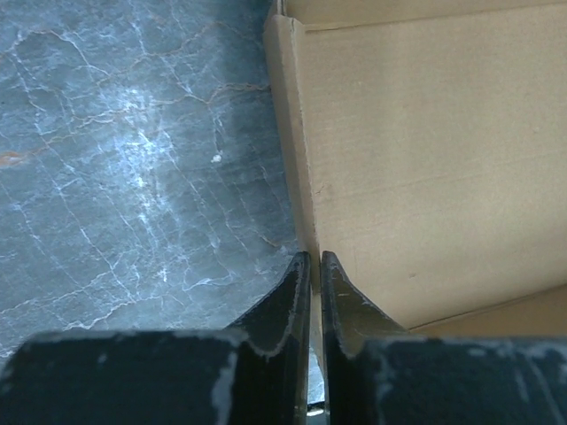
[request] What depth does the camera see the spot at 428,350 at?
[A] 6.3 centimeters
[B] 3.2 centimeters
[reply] B
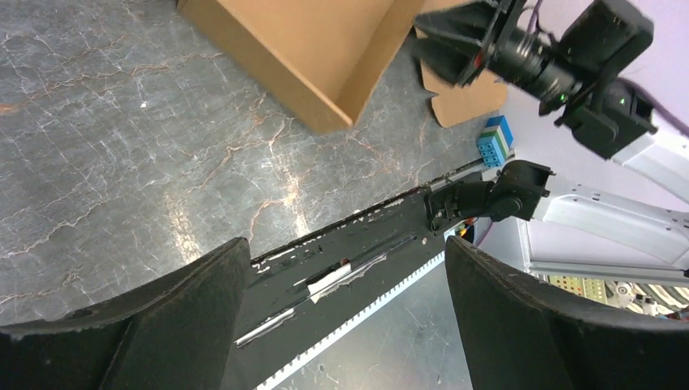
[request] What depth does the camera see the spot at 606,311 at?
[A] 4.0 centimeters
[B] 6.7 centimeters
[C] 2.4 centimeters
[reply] B
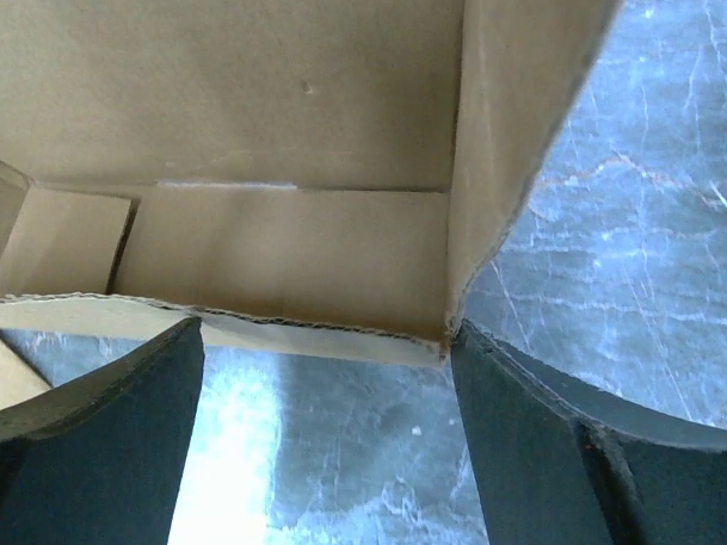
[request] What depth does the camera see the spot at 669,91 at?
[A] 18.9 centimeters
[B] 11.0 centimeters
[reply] A
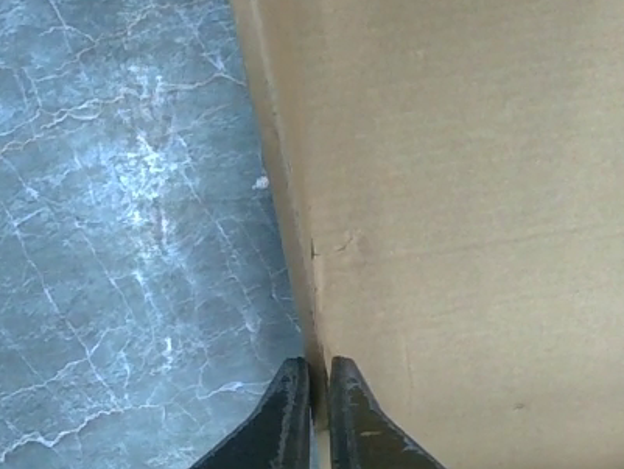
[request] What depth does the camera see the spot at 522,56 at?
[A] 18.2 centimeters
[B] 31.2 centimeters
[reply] A
